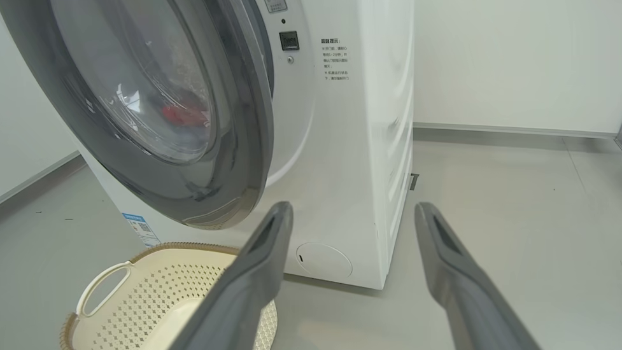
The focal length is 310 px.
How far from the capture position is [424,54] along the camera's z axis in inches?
33.42

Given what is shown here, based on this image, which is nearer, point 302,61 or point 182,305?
point 302,61

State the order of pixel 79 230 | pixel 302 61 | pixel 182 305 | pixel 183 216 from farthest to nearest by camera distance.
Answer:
1. pixel 79 230
2. pixel 182 305
3. pixel 183 216
4. pixel 302 61

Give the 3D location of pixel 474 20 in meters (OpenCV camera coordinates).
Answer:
(0.401, -0.380, 0.762)

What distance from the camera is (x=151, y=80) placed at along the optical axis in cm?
55.8

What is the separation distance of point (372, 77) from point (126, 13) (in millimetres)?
382

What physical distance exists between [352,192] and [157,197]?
1.030ft

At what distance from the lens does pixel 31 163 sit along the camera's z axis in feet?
3.62

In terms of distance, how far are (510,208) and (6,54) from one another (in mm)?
1507

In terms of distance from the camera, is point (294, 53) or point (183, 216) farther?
point (183, 216)

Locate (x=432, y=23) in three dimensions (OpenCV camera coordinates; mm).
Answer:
(309, -384, 801)

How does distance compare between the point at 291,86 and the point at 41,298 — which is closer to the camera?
the point at 291,86

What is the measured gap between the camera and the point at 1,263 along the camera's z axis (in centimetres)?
85.3

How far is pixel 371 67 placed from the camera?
14.53 inches

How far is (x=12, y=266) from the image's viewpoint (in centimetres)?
84.1

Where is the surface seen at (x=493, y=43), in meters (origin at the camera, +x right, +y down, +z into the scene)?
(0.458, -0.333, 0.773)

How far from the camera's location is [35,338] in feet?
2.06

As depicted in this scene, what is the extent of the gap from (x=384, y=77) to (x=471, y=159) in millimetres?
623

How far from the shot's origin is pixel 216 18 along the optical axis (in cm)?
26.0

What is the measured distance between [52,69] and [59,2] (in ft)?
0.32

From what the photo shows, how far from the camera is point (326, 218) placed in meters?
0.50

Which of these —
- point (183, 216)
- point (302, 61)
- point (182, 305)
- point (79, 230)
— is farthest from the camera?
point (79, 230)

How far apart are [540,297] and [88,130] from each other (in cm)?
82.8
